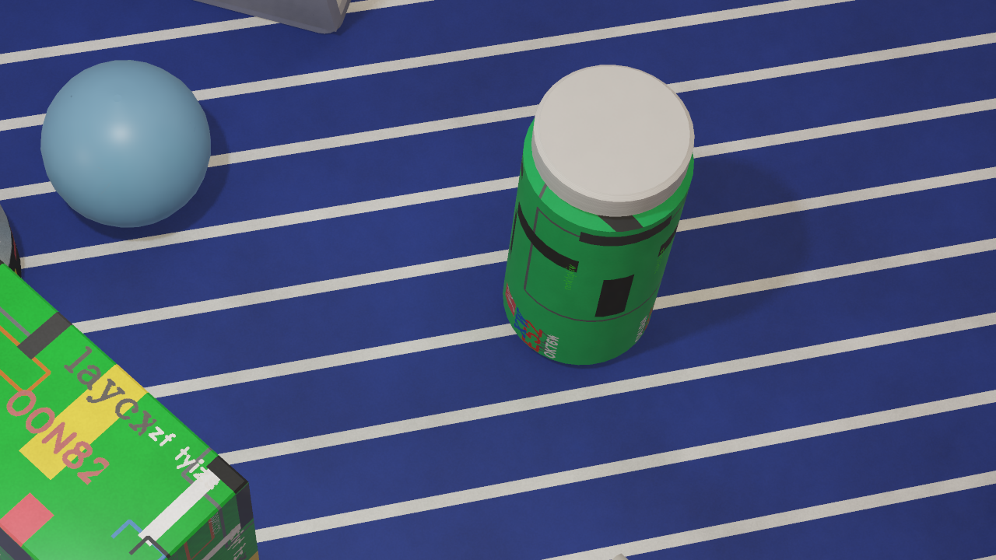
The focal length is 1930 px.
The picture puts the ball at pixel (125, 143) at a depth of 31 inches.
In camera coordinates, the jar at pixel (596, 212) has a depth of 28 inches.
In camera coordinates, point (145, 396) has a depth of 23 inches.
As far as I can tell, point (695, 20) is 36 inches from the camera.
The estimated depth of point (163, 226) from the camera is 33 inches.
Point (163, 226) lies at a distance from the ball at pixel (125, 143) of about 3 inches.
